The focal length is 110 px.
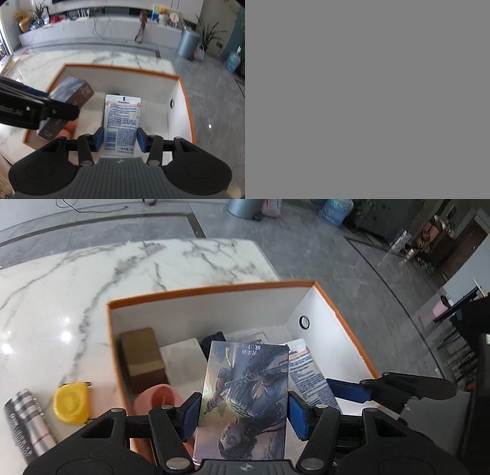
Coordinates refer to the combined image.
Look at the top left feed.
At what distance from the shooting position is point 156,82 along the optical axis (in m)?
0.269

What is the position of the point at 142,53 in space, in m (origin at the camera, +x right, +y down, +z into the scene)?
(0.251, -0.597, 1.284)

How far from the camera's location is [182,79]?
1056 millimetres

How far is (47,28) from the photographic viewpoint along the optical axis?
4.509 ft

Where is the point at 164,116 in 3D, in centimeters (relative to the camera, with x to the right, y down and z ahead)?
(12.6, 3.9, 31.4)

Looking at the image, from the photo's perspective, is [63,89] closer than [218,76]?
Yes

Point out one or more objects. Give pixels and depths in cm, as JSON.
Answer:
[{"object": "white Vaseline tube", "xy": [121, 120], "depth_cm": 14.1}, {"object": "card box", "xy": [68, 98], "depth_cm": 12.4}, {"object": "orange box", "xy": [122, 68], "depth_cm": 25.2}]

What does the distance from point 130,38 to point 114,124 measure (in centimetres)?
165.9

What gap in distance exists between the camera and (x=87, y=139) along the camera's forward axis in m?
0.093

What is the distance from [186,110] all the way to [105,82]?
20.4 centimetres

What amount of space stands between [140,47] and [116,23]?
1.612 ft

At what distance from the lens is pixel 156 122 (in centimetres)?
30.6

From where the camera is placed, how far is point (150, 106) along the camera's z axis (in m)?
0.332

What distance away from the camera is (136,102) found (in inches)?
5.92

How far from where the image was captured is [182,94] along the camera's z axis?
0.737ft

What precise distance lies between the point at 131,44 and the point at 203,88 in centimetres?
106.6

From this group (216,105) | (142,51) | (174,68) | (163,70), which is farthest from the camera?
(142,51)

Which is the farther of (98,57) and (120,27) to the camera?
(120,27)
